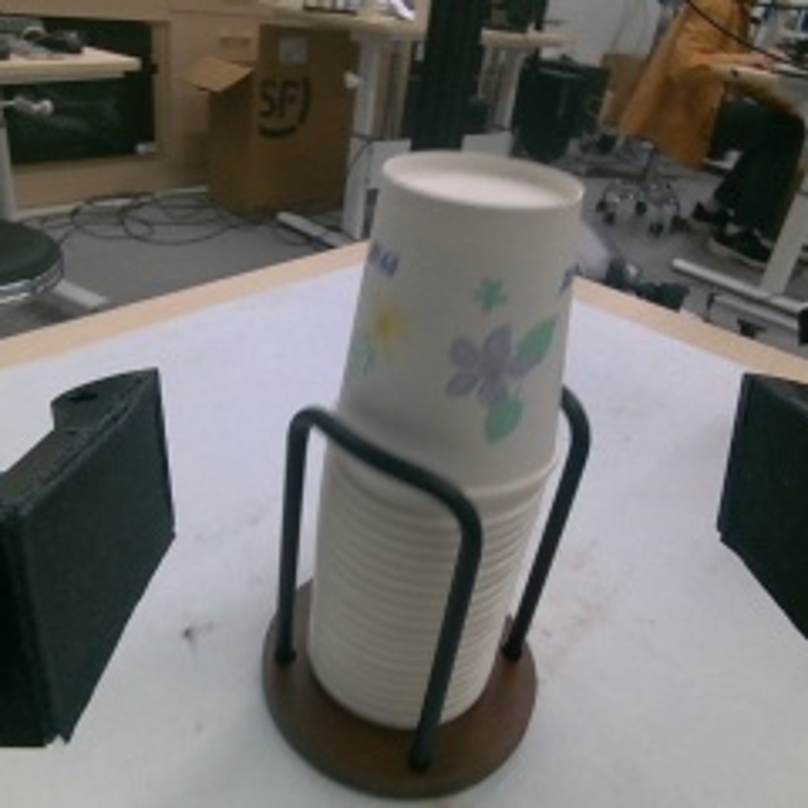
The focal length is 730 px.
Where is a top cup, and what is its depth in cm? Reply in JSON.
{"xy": [452, 385], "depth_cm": 19.0}
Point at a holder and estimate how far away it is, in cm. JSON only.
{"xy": [348, 749], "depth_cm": 25.1}
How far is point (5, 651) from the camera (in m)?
0.07
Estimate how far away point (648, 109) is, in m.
2.88
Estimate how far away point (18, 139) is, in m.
2.38
